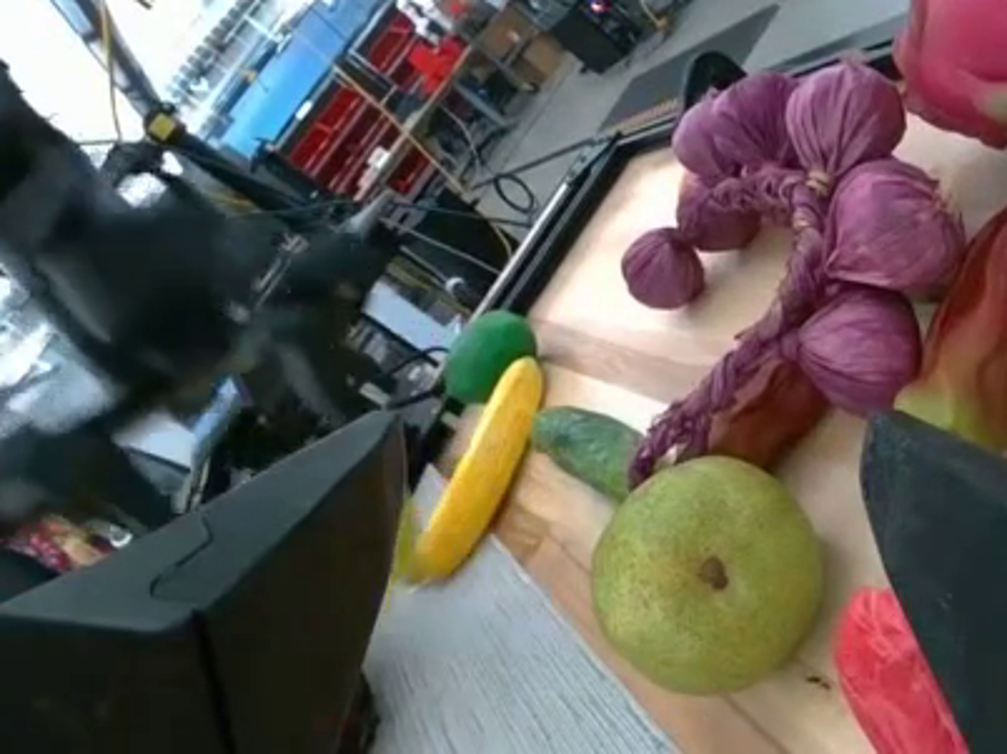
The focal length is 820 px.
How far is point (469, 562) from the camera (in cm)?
53.2
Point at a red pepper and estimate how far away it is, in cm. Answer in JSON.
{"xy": [960, 394], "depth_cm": 25.4}
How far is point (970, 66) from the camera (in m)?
0.267
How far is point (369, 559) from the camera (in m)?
0.093
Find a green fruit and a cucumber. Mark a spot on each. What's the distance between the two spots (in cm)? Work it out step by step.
Green fruit: at (710, 557), depth: about 26.6 cm
Cucumber: at (587, 442), depth: about 42.6 cm
Offset across the image: about 3.6 cm
Depth offset = 42.6 - 26.6 = 16.0 cm
Straight-line distance = sqrt(offset across the image^2 + depth offset^2) = sqrt(3.6^2 + 16.0^2) = 16.4 cm
